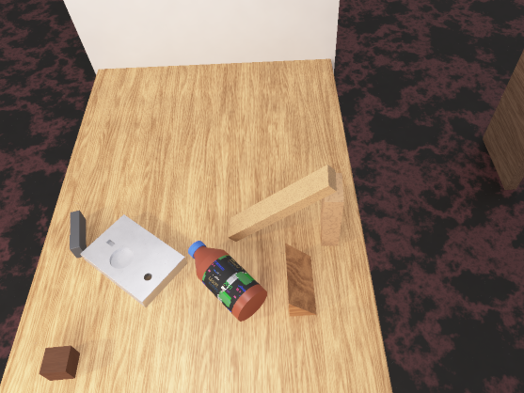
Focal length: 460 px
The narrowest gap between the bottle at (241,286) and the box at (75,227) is 0.19 m.
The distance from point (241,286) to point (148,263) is 0.18 m.
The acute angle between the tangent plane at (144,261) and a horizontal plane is 0°.
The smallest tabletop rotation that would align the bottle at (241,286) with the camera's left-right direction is 47°.
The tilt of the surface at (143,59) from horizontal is 90°.
